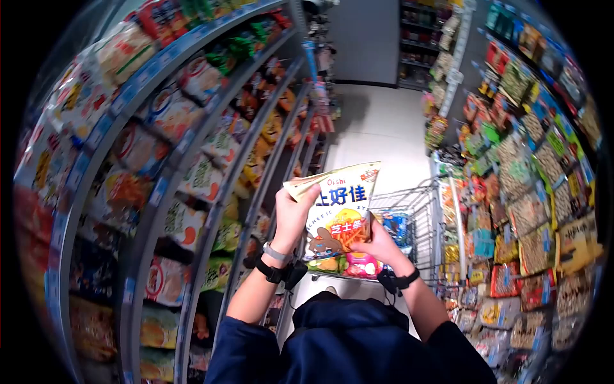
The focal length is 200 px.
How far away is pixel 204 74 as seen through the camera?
0.49 m

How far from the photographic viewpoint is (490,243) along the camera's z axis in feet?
2.55

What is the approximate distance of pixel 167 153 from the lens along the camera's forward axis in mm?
503

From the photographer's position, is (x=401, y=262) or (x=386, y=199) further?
(x=386, y=199)

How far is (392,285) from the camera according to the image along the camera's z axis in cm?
42.3

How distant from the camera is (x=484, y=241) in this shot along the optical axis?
0.80 metres

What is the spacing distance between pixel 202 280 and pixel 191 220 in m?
0.23

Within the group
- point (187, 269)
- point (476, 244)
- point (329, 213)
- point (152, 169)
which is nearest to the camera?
point (329, 213)

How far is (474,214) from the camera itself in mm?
910

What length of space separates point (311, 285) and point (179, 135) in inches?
54.16

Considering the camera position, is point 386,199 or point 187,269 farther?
point 386,199

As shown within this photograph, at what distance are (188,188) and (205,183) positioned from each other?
62 millimetres

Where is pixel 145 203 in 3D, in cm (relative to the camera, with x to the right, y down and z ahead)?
(-49.8, 0.8, 43.2)

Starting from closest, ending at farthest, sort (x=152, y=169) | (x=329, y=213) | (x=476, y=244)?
(x=329, y=213)
(x=152, y=169)
(x=476, y=244)

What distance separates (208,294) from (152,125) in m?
0.73

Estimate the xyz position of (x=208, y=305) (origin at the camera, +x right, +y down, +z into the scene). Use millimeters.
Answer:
(-490, 497, 747)

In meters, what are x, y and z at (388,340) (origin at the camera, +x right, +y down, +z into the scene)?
(0.147, 0.272, 0.289)

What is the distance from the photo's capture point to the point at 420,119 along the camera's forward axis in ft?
5.53

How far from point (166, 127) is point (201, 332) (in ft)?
2.76

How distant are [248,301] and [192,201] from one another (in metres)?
0.47

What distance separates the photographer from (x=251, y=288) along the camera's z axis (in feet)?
1.21

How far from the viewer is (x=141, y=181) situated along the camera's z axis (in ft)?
1.37

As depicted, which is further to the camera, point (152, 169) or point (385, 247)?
point (152, 169)
